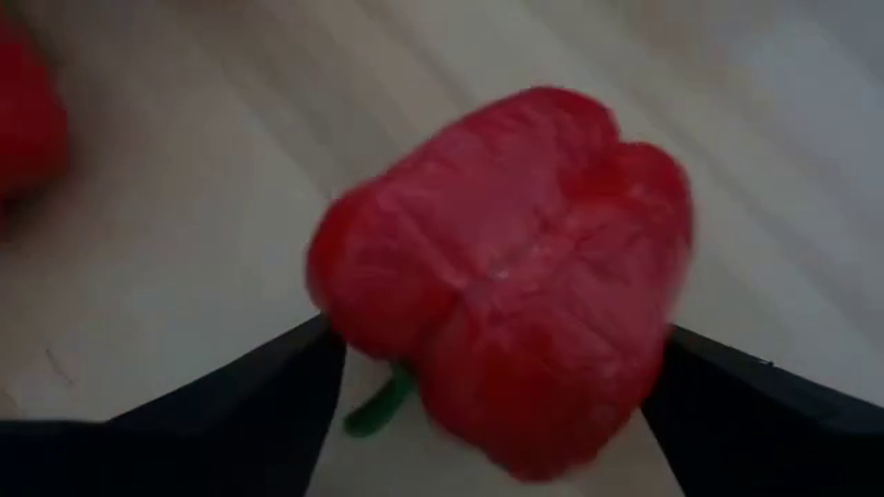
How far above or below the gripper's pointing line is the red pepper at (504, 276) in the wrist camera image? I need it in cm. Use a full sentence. In the tool frame, the up-or-down offset from the tool line to the red pepper at (504, 276) is 2.5cm up.
